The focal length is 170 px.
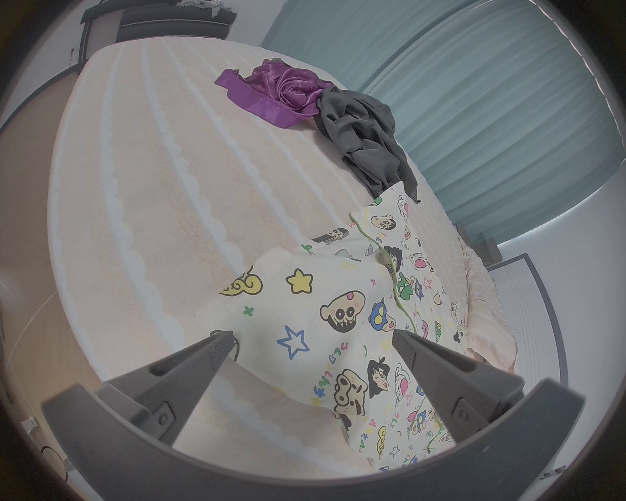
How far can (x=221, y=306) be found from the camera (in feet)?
0.374

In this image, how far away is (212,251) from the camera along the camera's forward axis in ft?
0.436

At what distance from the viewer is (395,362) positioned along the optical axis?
0.656ft

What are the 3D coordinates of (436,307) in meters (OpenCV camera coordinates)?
(0.282, 0.129, 0.316)

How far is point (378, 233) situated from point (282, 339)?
21.0 centimetres

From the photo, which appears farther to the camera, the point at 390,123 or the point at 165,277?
the point at 390,123

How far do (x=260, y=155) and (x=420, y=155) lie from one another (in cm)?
146.9

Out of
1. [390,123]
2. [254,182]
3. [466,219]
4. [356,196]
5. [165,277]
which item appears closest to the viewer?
[165,277]

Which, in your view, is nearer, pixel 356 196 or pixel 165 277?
pixel 165 277

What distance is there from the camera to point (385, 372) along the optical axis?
183 mm

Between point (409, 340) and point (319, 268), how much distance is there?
9.6cm

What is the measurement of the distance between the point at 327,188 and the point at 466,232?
1699 mm

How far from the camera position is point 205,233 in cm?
13.5

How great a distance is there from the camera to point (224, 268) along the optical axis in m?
0.134

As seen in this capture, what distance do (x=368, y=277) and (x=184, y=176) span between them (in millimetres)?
221

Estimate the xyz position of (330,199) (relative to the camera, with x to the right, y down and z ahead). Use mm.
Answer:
(28, -78, 251)

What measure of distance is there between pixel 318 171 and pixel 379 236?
0.145m

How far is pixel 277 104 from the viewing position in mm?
226

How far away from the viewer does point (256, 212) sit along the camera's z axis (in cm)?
17.3

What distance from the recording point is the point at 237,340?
0.357 feet

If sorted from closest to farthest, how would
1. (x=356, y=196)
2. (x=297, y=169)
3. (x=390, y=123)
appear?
(x=297, y=169), (x=356, y=196), (x=390, y=123)

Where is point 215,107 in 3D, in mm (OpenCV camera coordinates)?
(-153, -227, 194)

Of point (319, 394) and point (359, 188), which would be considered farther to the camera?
point (359, 188)
